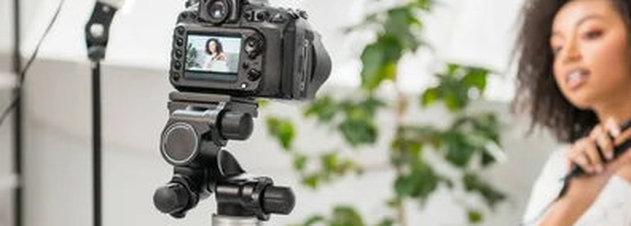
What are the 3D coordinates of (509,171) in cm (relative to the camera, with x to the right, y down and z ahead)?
(48, 14, 305)

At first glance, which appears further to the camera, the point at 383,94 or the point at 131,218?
the point at 131,218

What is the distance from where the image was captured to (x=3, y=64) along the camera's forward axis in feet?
15.0

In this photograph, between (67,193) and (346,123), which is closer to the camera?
(346,123)

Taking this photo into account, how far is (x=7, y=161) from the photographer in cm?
473

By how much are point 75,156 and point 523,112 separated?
2.23 m

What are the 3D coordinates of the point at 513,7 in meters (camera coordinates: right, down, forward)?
(0.49, -0.26, 3.06)

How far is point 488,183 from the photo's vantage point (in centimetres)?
302

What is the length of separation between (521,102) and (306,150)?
45.7 inches

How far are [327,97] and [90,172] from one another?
1.49m

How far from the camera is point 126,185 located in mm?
4066

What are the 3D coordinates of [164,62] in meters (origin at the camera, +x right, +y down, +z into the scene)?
(-0.47, -0.16, 3.90)

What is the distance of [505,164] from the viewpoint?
3.06 m

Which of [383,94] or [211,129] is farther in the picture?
[383,94]

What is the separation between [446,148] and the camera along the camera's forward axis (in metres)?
2.92

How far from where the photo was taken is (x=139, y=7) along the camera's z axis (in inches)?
159

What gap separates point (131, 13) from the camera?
403 cm

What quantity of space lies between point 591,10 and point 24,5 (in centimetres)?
273

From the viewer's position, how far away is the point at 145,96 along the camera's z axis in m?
3.94

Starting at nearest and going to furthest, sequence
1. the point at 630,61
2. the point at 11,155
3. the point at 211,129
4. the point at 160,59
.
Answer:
the point at 211,129, the point at 630,61, the point at 160,59, the point at 11,155

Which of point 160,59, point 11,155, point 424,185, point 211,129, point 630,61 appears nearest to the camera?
point 211,129

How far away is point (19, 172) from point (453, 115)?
2.13 metres

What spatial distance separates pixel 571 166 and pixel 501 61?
31.6 inches
